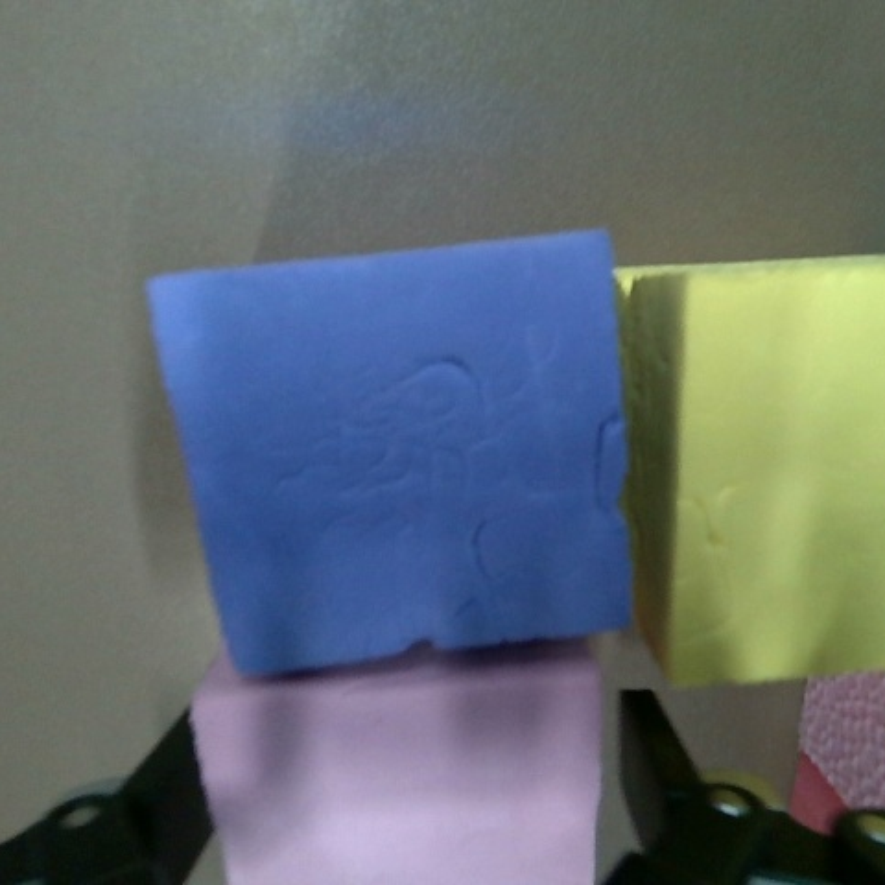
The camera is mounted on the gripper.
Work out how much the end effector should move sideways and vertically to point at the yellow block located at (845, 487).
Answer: 6.2cm right, 6.1cm up
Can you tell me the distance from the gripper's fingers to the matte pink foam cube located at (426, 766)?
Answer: 5.7cm
